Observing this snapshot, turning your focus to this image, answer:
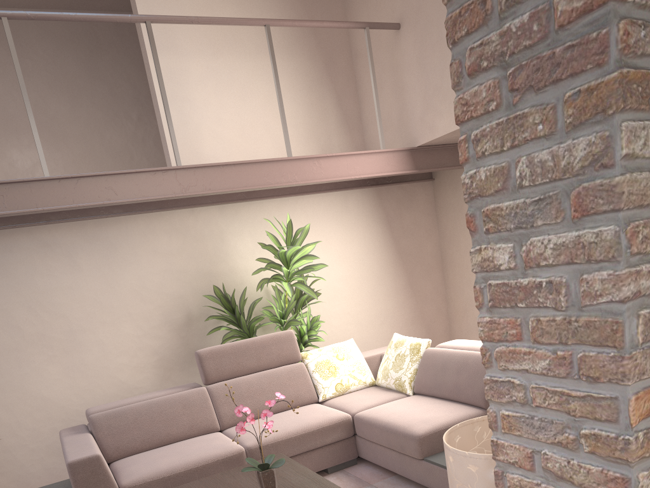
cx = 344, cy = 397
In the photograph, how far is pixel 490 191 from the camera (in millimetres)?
1215

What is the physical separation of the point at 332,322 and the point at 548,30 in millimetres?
4660

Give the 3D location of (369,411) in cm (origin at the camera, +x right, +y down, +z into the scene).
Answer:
(17, 9, 393)

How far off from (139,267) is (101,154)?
222 cm

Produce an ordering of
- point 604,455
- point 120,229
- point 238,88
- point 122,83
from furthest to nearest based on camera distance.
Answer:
point 122,83
point 238,88
point 120,229
point 604,455

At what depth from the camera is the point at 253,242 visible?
5.16 m

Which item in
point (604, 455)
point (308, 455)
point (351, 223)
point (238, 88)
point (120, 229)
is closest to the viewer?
point (604, 455)

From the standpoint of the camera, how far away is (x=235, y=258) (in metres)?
5.10

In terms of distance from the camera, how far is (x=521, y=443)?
1.34 meters

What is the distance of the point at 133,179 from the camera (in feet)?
13.1

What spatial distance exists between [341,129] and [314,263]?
52.0 inches

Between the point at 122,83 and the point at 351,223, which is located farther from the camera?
the point at 122,83

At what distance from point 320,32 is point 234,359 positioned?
130 inches

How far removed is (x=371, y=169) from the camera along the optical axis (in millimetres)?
4830

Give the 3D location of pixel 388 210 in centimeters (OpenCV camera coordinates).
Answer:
(44, -187, 576)

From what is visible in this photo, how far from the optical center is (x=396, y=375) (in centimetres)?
430

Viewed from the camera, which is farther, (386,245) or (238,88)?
(386,245)

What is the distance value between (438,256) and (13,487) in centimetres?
452

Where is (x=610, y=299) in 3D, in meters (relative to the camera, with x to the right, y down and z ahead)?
(0.47, -0.18, 1.03)

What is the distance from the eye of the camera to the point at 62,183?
379cm

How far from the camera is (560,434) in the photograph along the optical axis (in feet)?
4.00

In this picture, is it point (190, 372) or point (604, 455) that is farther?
point (190, 372)

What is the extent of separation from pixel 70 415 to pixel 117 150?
319 centimetres
